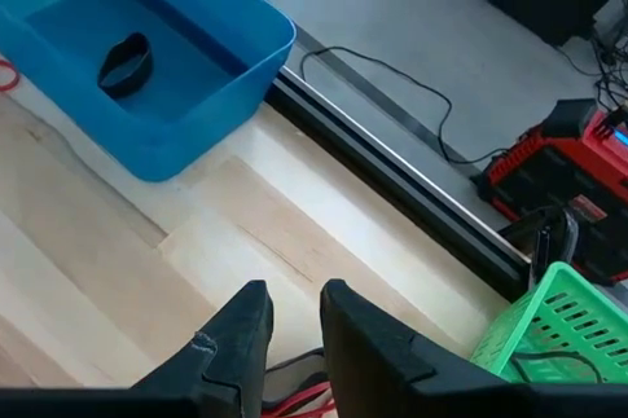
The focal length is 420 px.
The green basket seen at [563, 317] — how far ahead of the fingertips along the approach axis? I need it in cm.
11.5 cm ahead.
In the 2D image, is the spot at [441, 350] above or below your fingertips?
The spot at [441, 350] appears below the fingertips in the 2D image.
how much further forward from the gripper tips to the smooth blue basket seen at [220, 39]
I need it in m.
About 0.236 m, forward only.
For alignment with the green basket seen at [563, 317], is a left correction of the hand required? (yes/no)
No
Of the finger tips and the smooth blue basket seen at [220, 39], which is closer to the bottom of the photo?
The finger tips are closer to the bottom edge than the smooth blue basket seen at [220, 39].
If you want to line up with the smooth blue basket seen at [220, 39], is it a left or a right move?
The answer is left.
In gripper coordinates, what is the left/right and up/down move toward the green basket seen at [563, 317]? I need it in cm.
To center the green basket seen at [563, 317] on the tool axis, the gripper moves 16.7 cm to the right and 7.9 cm down.
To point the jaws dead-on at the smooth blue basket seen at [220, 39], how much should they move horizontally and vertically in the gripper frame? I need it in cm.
It's 4.0 cm to the left and 7.7 cm up in the gripper's frame.
